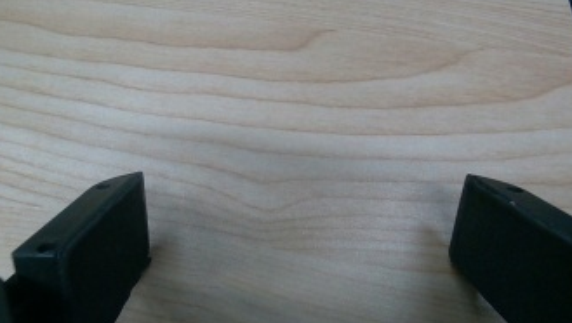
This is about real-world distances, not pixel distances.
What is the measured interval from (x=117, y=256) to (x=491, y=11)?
0.157 meters

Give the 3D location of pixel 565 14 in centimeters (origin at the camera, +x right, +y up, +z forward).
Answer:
(10.6, 5.6, 15.2)

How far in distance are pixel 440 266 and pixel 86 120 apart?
114 mm

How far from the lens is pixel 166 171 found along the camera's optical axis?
0.111 metres

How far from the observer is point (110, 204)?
70mm

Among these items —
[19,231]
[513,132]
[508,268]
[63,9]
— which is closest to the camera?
[508,268]

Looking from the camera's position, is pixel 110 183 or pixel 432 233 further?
pixel 432 233

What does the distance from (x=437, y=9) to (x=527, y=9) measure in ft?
0.114

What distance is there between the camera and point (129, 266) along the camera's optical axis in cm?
7.6

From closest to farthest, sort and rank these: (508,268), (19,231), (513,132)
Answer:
(508,268) → (19,231) → (513,132)

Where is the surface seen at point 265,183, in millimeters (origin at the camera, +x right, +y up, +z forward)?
(-6, -6, 110)

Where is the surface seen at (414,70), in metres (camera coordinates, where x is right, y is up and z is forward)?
(0.044, 0.031, 0.135)

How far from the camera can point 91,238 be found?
0.204 ft

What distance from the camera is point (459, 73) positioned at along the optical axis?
135mm

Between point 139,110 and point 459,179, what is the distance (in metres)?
0.101

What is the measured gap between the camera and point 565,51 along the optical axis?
14.2 cm

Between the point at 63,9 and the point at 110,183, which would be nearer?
the point at 110,183

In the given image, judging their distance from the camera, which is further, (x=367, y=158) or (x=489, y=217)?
(x=367, y=158)

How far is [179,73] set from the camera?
0.130 m

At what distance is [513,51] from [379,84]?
0.052m

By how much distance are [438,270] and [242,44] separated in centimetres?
9.8

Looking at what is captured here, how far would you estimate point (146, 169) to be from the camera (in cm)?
11.1

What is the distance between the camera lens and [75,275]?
0.058m
